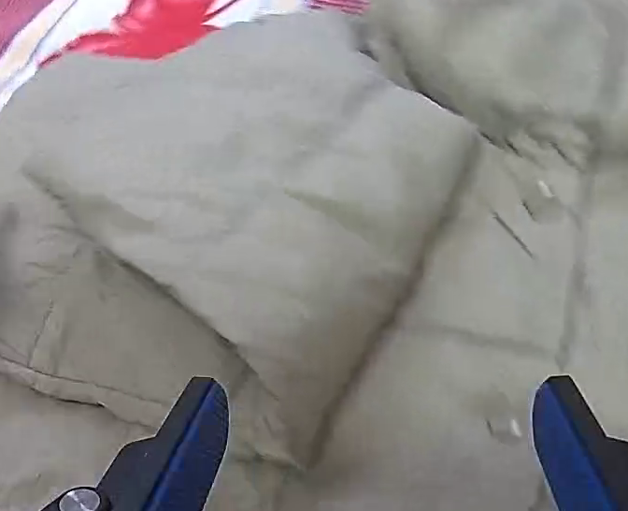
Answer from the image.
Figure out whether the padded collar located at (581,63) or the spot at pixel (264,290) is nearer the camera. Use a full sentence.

Between the padded collar located at (581,63) and the spot at pixel (264,290), the nearer to the camera turns out to be the spot at pixel (264,290).

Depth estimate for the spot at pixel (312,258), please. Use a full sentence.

From the lens, the spot at pixel (312,258) is about 211mm away.

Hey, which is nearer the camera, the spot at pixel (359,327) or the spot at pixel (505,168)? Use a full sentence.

Looking at the spot at pixel (359,327) and the spot at pixel (505,168), the camera sits closer to the spot at pixel (359,327).

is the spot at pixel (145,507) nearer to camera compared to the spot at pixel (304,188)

Yes

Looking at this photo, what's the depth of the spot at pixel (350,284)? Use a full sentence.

The distance from the camera to the spot at pixel (350,284) is 204mm.

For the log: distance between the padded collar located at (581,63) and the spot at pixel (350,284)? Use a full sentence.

In the real scene, the padded collar located at (581,63) and the spot at pixel (350,284) are separated by 151mm, point to point.

